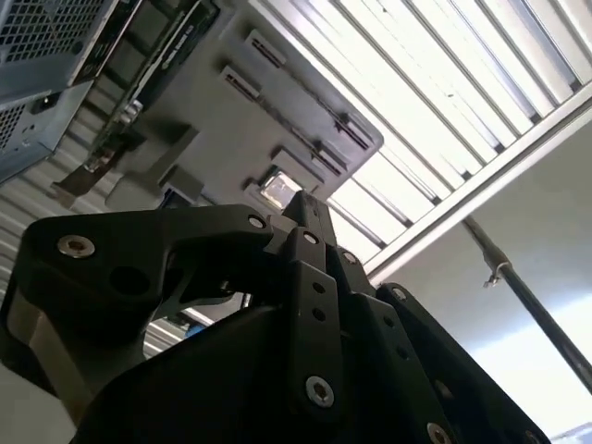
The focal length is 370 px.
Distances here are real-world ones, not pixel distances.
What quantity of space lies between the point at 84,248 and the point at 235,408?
0.04 meters

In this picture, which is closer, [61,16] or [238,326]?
[238,326]

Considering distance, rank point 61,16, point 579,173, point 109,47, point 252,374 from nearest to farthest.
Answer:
point 252,374 → point 61,16 → point 109,47 → point 579,173

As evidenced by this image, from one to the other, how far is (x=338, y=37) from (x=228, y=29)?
0.310 ft

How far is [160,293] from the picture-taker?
0.07 meters

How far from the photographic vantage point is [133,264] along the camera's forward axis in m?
0.07

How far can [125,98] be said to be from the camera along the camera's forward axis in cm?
26.6

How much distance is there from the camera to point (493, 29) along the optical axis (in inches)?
12.26

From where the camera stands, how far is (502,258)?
1.791 feet

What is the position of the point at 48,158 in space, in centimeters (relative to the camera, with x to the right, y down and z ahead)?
(-25.5, -6.5, 37.4)

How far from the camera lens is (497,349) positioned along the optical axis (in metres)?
0.95

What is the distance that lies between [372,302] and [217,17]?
260mm

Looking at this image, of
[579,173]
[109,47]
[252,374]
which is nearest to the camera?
[252,374]

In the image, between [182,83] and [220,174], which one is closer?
[182,83]

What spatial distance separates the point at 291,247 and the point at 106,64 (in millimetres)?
316

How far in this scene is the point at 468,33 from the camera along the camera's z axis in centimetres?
31.3

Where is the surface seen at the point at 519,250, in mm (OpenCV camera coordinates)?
(492, 63, 797)

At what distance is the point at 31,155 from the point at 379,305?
14.64 inches

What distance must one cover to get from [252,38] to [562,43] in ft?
0.88

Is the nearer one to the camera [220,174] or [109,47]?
[109,47]

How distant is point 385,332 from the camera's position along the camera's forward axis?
0.277ft

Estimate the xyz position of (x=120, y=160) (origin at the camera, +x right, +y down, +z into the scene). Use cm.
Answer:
(-15.6, -5.4, 32.5)

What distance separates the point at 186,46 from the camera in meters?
0.26
